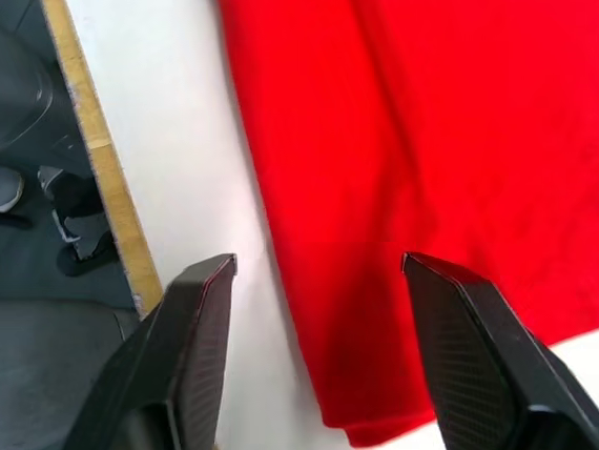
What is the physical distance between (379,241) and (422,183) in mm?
21

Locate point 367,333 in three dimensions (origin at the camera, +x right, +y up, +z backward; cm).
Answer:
(1.6, -2.5, -9.5)

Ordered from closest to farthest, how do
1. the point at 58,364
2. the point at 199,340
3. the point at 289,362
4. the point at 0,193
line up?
1. the point at 199,340
2. the point at 289,362
3. the point at 58,364
4. the point at 0,193

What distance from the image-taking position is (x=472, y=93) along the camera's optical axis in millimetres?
123

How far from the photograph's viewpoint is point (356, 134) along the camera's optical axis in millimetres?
118

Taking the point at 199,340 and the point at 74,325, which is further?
the point at 74,325

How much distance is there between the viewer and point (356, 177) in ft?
0.374

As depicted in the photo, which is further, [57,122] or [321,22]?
[57,122]

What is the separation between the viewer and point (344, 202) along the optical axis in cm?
11.3

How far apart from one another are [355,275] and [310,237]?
0.018 meters

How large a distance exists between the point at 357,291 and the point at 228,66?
3.22 inches

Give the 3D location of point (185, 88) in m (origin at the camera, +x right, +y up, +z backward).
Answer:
(-0.036, 0.043, -0.128)

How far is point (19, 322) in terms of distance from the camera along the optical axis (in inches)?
9.01

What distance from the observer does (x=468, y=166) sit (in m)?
0.114

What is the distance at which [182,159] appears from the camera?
12.3 cm

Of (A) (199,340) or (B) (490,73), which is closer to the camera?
(A) (199,340)

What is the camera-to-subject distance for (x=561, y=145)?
115 mm

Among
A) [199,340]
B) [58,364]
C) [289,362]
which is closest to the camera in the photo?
[199,340]

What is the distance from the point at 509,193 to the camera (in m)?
0.112

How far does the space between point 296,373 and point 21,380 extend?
0.612ft

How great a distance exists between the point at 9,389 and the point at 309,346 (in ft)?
0.631

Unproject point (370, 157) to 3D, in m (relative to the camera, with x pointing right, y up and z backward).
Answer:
(0.020, 0.019, -0.115)
